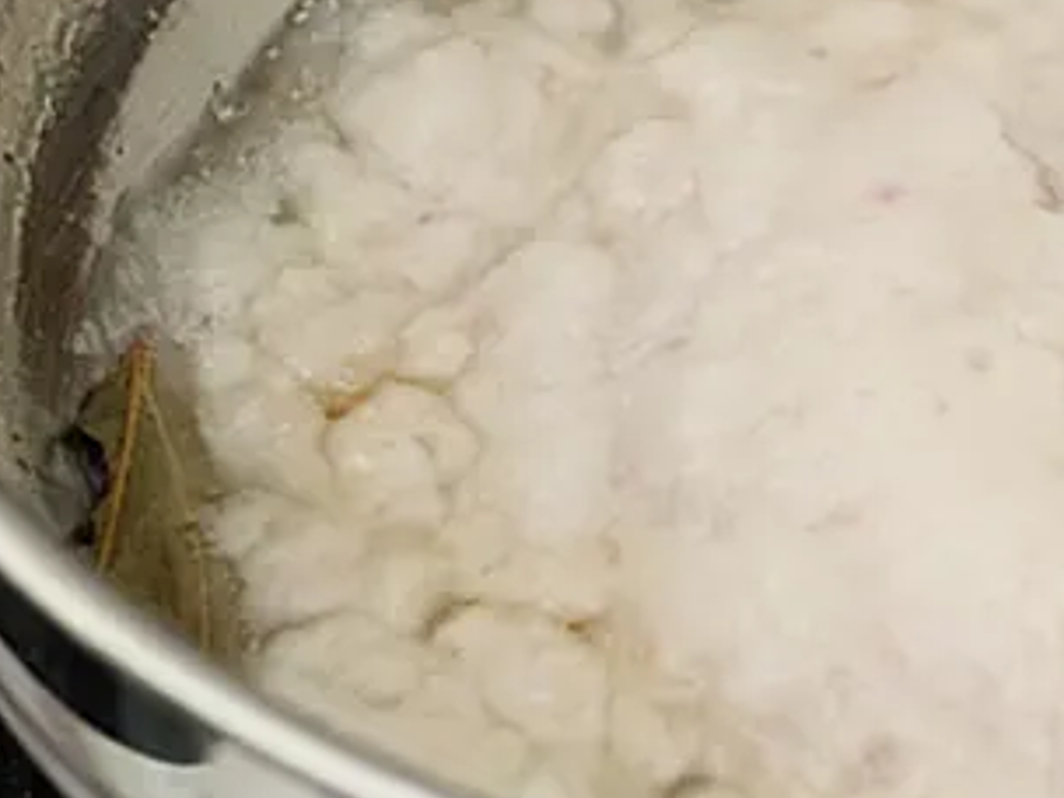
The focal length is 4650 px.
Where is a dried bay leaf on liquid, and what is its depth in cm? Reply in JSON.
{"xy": [159, 502], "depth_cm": 45.0}
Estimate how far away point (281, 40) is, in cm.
50.6
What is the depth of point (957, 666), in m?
0.44
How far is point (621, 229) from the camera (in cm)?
48.0
